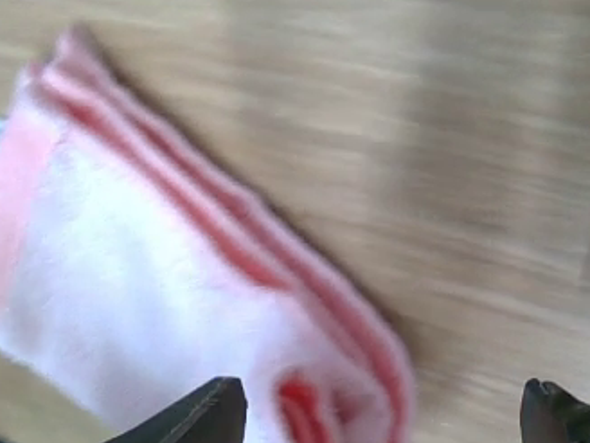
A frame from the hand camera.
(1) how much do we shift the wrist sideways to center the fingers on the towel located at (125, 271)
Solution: Left 3.2 inches.
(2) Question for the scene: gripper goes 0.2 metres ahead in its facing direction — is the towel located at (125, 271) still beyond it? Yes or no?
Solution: No.
